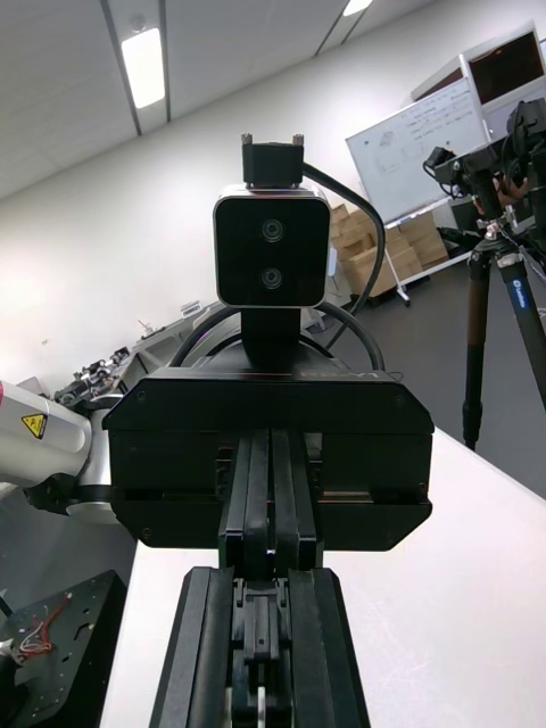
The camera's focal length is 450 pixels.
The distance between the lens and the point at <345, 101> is 4.9 meters.
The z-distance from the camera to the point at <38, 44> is 2.9 meters.
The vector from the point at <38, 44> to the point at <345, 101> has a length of 3.2 meters.
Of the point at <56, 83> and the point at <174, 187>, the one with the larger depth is the point at <174, 187>.
